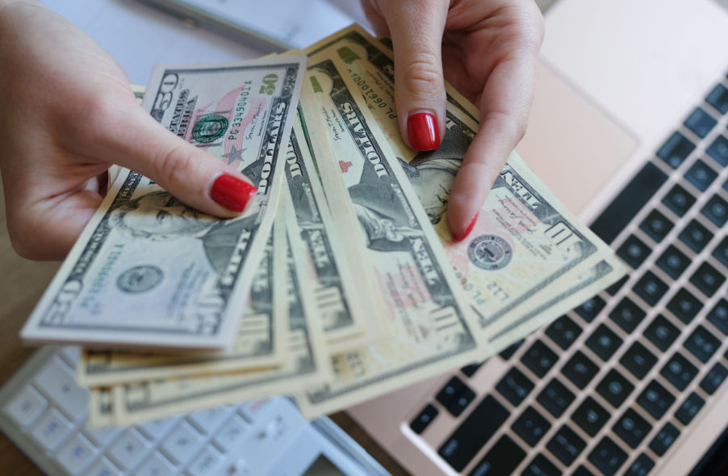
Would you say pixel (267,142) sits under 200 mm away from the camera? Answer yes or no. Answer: no
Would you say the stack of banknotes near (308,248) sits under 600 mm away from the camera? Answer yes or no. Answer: yes
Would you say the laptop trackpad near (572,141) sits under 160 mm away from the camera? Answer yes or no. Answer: no
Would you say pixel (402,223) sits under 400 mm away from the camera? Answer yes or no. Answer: yes
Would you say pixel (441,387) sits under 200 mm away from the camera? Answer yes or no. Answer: no
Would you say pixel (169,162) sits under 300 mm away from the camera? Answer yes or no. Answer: yes
